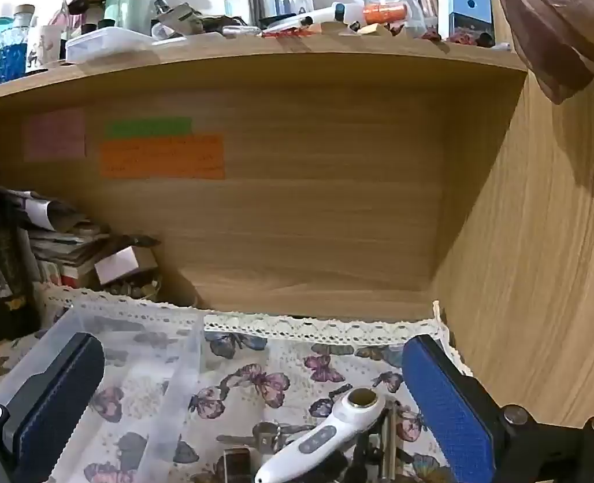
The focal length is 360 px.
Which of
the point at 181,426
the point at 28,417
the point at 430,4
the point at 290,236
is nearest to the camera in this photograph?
the point at 28,417

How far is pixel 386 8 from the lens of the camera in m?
0.257

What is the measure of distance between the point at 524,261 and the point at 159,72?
366mm

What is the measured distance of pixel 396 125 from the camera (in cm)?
45.7

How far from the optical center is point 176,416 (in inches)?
11.80

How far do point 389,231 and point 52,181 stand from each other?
55.8cm

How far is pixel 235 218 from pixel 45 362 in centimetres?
32.3

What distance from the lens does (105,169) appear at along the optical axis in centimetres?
49.7

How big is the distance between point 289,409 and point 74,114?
0.532 meters

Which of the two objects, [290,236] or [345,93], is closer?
[345,93]

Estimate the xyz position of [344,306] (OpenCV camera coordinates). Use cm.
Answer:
(7.4, 9.8, 53.9)

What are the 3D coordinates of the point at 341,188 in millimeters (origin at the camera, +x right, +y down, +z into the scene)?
(62, -73, 490)

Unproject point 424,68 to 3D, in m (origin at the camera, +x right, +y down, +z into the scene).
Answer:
(0.120, -0.155, 0.283)

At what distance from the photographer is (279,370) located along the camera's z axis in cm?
39.9

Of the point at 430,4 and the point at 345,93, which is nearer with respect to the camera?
the point at 430,4

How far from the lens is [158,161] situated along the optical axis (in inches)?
19.31

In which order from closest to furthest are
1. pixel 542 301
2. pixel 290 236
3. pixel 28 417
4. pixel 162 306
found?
1. pixel 28 417
2. pixel 542 301
3. pixel 162 306
4. pixel 290 236

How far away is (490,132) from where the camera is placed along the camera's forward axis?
0.322 meters

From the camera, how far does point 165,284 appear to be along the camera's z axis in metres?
0.545

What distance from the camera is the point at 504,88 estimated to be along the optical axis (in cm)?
27.9

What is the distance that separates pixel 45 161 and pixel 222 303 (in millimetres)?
397

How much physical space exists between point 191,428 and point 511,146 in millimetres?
400

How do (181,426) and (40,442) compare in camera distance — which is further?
(181,426)
